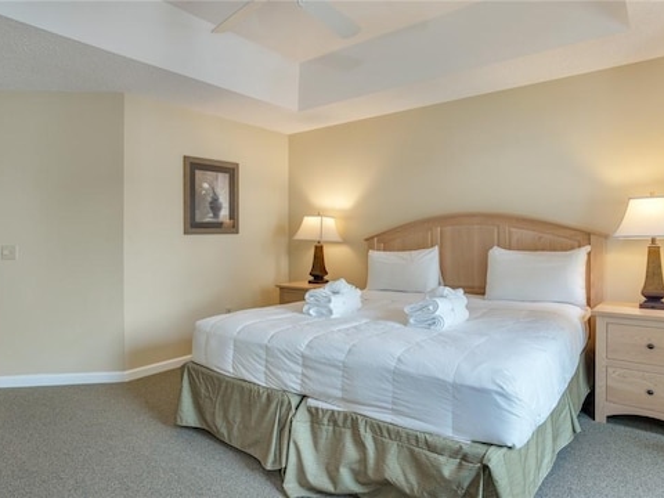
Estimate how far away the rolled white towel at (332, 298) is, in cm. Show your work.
Endpoints: (302, 307), (361, 293)
Physical size ≈ 38.2 cm
Size in the image = √((361 - 302)² + (307 - 293)²) = 61 px
Focal length ≈ 430 px
Depth = focal length · physical size / size in the image = 430 · 38.2 / 61 = 269.3 cm
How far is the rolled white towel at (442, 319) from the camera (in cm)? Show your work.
Endpoints: (407, 322), (468, 316)
Physical size ≈ 32.6 cm
Size in the image = √((468 - 407)² + (322 - 316)²) = 61 px
Depth = focal length · physical size / size in the image = 430 · 32.6 / 61 = 229.8 cm
